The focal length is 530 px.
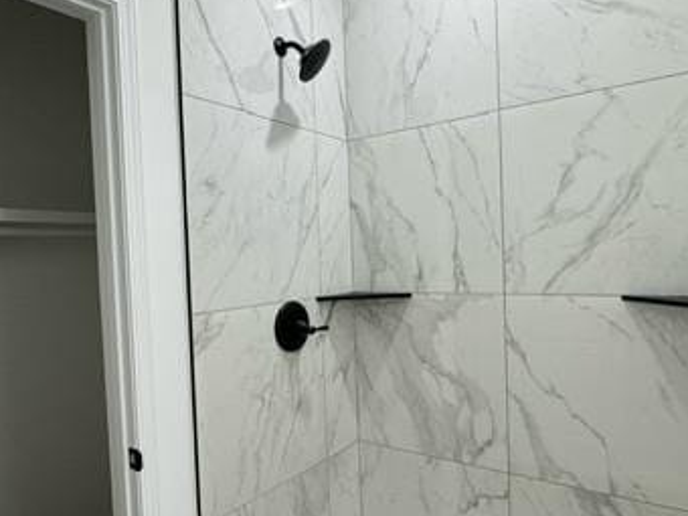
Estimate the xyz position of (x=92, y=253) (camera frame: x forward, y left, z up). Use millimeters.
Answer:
(2329, 1164, 14)

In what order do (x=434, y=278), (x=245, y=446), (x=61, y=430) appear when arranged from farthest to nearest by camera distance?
(x=61, y=430)
(x=434, y=278)
(x=245, y=446)

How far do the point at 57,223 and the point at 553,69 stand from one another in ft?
5.95

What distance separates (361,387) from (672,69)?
1.27m

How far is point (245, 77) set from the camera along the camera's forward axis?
4.84ft

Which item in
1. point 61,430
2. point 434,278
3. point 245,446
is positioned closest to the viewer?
point 245,446

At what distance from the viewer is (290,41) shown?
5.36ft

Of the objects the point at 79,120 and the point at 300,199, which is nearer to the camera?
the point at 300,199

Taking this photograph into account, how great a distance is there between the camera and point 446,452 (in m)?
1.69

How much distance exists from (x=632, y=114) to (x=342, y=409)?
121 centimetres

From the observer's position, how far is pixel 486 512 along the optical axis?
5.32 ft

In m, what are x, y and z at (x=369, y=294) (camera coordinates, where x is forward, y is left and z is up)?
(1.72, -0.07, -0.12)

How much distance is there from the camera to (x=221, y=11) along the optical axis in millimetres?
1405

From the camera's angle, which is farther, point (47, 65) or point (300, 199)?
point (47, 65)

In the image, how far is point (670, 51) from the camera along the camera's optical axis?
1.34m

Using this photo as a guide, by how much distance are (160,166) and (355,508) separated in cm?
136

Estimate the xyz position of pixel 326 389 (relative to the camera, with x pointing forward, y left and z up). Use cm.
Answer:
(173, 6, -44)

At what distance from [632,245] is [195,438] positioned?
121 cm

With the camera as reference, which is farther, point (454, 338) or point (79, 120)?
point (79, 120)

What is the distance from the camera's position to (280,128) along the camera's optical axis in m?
1.59

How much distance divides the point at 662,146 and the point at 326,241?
37.5 inches

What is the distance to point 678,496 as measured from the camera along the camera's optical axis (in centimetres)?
136

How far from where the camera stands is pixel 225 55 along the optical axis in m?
1.41
